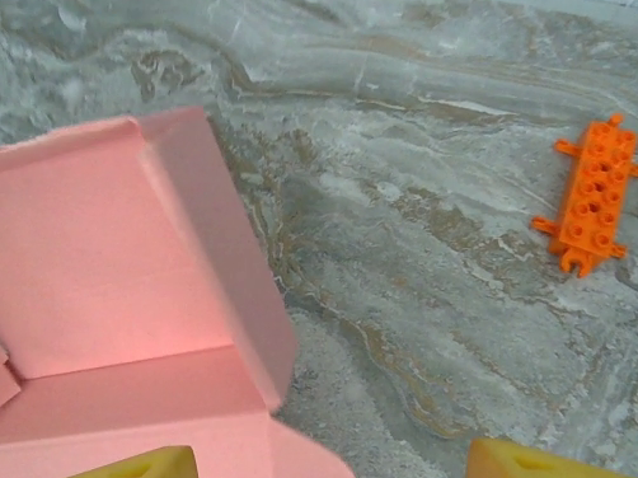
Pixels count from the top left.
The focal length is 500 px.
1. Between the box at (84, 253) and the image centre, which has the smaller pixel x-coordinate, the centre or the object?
The object.
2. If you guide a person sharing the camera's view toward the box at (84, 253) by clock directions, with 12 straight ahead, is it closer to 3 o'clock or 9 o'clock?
9 o'clock.
